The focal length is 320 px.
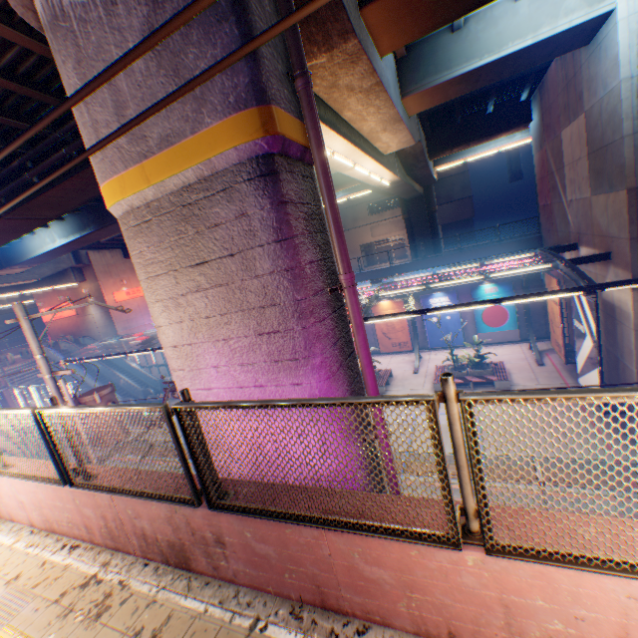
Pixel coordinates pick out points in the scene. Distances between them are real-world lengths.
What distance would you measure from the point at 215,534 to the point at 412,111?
1471 cm

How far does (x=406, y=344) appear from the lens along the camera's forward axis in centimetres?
2583

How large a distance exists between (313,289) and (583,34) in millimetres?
12901

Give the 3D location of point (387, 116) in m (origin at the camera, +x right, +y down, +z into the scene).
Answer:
(2.17, -6.44, 10.12)

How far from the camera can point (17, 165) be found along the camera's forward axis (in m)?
11.4

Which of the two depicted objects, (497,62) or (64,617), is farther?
(497,62)

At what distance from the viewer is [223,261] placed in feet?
14.6

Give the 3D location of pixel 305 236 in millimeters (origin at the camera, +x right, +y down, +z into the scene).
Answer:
(-182, -1110, 4305)

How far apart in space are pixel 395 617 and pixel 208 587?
2126 mm

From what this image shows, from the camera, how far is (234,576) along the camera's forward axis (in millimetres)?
3508

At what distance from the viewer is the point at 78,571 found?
4297 millimetres

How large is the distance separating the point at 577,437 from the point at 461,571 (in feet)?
46.5

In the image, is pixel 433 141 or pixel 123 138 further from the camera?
pixel 433 141

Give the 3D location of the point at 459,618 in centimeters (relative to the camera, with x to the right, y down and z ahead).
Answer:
(109, 233, 248)

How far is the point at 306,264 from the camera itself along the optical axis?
166 inches

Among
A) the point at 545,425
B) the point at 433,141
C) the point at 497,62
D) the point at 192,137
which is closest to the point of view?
the point at 192,137

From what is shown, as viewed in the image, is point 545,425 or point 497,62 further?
point 545,425

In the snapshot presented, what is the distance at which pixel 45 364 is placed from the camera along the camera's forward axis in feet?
26.3

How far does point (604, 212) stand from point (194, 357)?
46.6ft

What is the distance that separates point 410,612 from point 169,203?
5.33 m

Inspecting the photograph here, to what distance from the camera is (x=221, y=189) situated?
414 cm

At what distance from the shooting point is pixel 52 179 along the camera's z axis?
7.40 feet

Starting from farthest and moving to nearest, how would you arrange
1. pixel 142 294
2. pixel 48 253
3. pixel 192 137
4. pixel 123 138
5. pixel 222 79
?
1. pixel 142 294
2. pixel 48 253
3. pixel 123 138
4. pixel 192 137
5. pixel 222 79
